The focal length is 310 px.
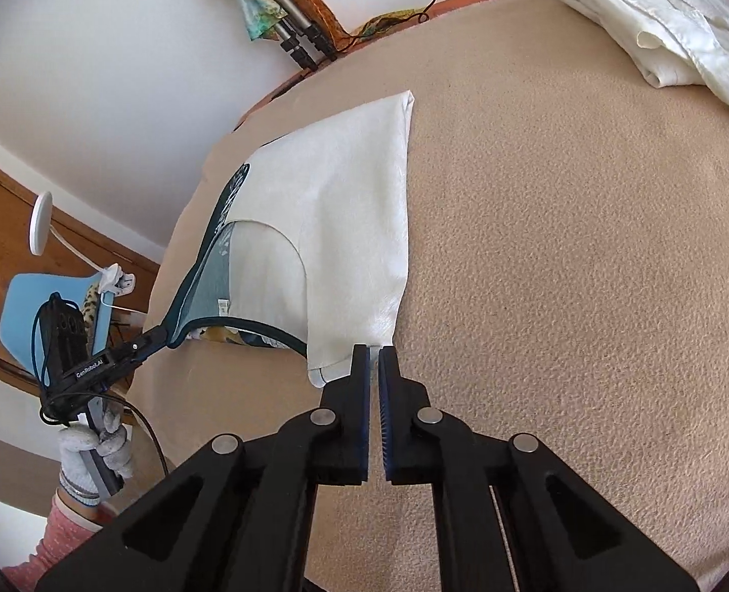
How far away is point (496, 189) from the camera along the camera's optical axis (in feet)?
0.529

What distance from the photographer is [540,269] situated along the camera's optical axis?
135 millimetres

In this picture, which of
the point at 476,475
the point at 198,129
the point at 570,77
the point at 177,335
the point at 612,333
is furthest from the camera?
the point at 198,129

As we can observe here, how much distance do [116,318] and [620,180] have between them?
3.129ft

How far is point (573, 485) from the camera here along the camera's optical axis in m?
0.051

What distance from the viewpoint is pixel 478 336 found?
0.144 m

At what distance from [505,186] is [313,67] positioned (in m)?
0.437

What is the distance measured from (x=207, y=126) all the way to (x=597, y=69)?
31.11 inches

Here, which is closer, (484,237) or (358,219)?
(484,237)

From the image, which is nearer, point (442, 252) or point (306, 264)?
point (442, 252)

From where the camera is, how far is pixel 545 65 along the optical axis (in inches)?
6.42

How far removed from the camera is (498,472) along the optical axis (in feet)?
0.216

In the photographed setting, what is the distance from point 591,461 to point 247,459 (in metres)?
0.135

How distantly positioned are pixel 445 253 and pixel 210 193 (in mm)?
424

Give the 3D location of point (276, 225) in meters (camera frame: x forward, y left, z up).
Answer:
(0.216, 0.064, 0.050)

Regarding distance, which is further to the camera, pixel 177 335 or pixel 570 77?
pixel 177 335

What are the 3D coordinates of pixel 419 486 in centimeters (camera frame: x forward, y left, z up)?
(13.4, -2.7, -9.5)

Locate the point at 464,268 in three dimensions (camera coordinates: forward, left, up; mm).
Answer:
(160, -53, 14)

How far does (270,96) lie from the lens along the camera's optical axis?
50.8 cm

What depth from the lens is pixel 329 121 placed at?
0.760ft

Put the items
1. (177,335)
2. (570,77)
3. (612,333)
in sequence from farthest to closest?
(177,335) > (570,77) > (612,333)

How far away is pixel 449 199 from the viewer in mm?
178

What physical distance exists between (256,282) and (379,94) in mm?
214
